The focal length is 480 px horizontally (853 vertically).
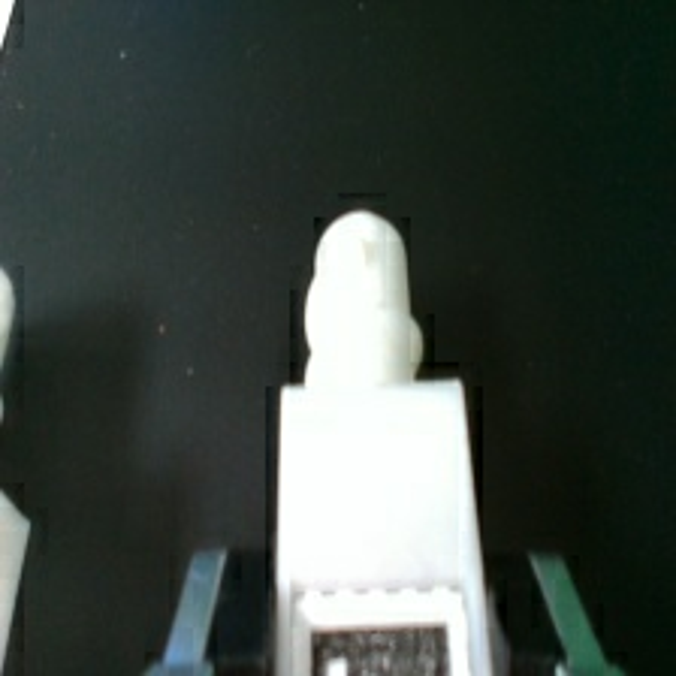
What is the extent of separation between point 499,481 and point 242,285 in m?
0.07

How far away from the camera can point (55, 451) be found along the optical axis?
0.355 ft

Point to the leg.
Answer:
(375, 454)

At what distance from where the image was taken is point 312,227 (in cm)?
12.9

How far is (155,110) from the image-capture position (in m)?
0.14

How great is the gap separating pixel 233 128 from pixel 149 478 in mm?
63

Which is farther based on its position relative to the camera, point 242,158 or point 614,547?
point 242,158

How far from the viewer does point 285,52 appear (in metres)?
0.15

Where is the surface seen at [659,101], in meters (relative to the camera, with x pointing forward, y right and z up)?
(0.146, 0.097, 0.040)

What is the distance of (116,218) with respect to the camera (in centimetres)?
12.9

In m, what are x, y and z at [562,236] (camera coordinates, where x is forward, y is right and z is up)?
(0.129, 0.059, 0.015)

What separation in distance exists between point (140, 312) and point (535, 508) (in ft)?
0.32

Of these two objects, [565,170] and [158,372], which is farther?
[565,170]

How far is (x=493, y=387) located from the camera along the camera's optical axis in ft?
0.38

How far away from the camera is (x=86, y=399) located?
11.2cm

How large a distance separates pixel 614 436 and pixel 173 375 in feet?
0.34

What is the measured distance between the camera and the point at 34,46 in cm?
14.9

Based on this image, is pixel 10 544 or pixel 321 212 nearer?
pixel 10 544
